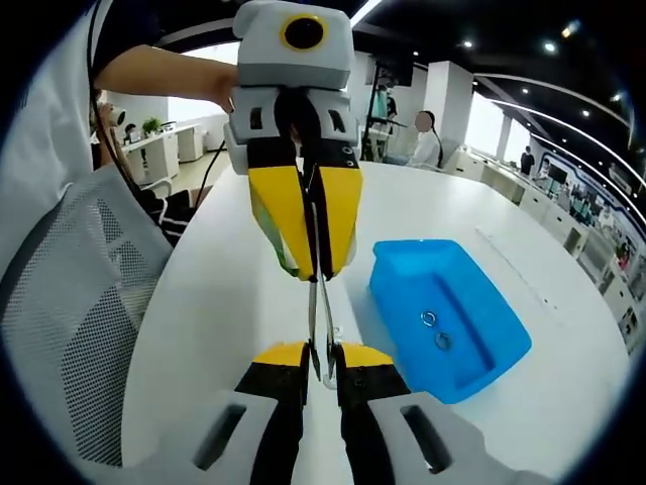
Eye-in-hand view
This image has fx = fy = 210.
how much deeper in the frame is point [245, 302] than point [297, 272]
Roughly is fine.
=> approx. 5 inches
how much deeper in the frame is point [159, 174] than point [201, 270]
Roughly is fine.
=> approx. 84 inches
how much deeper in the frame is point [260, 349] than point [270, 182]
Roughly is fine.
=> approx. 3 inches
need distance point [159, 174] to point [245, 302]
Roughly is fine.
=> approx. 135 inches
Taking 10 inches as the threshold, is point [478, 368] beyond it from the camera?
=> no
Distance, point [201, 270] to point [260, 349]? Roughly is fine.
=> approx. 5 inches
